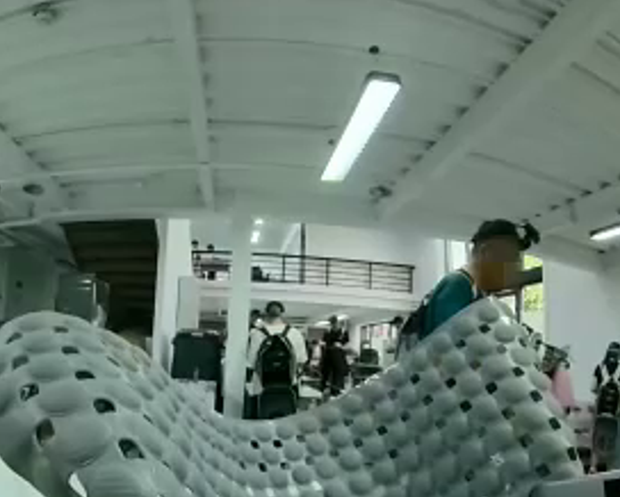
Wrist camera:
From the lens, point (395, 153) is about 329.2 cm away.
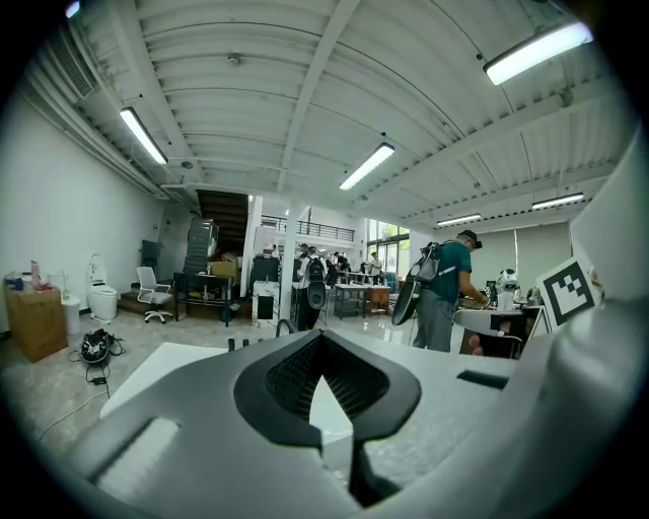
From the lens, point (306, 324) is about 262.1 cm away.
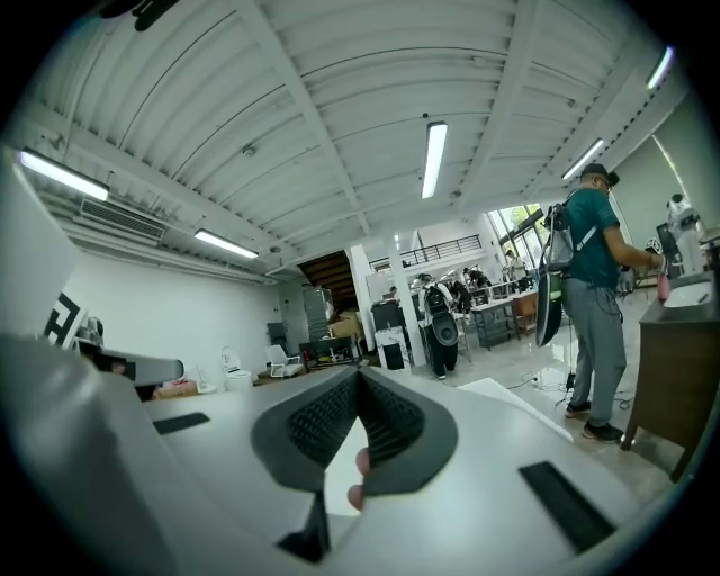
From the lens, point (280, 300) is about 483.5 cm away.
